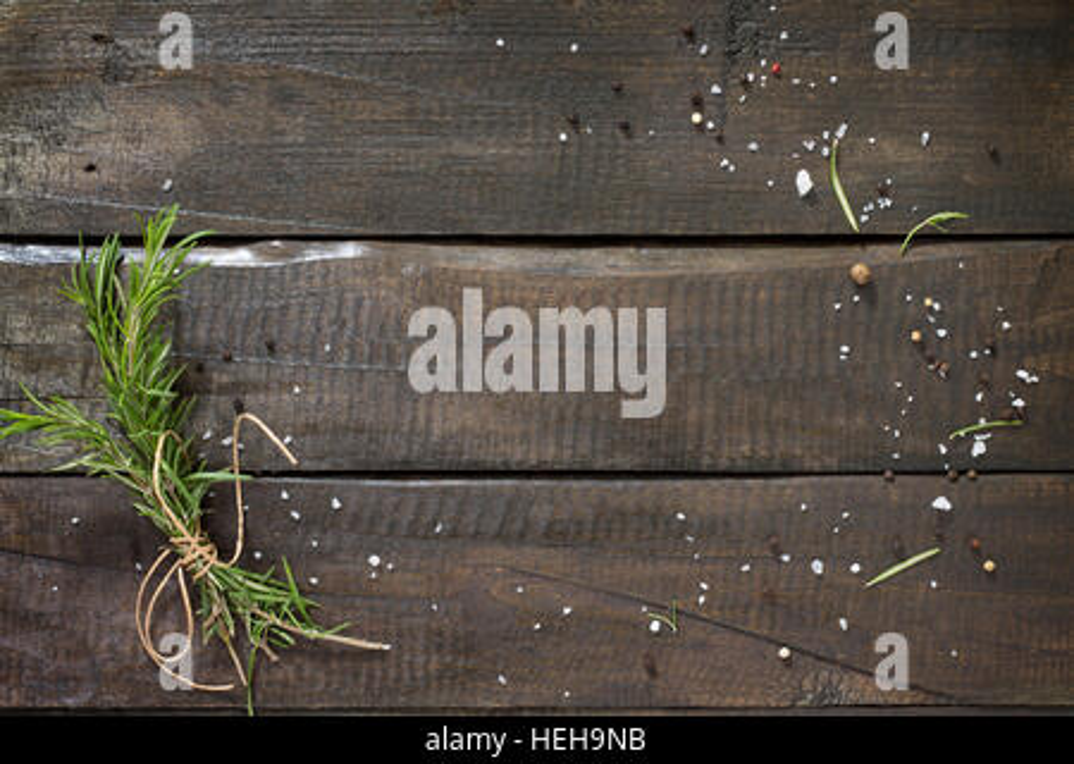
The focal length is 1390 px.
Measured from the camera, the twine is forty-seven centimetres away.
